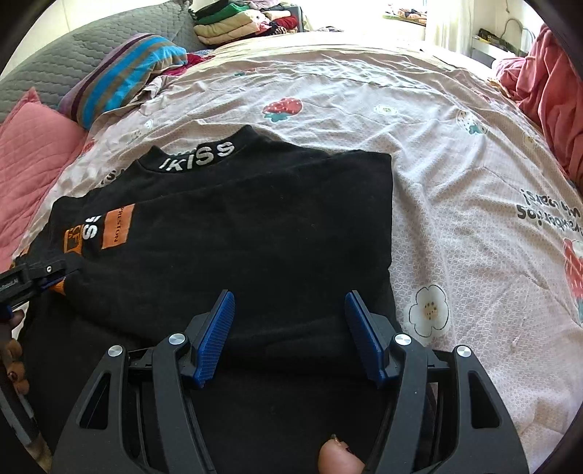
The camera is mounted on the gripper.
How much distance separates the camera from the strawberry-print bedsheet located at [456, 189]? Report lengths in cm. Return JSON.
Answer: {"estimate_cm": 16.2}
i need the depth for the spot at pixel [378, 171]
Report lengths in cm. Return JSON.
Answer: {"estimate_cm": 16.1}
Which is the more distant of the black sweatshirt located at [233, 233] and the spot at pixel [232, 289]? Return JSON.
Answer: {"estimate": "black sweatshirt located at [233, 233]"}
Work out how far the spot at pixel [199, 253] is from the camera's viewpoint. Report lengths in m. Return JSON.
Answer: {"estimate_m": 0.150}
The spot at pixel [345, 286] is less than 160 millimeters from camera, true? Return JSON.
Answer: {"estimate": true}
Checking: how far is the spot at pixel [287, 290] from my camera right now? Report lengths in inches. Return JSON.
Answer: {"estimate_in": 5.0}
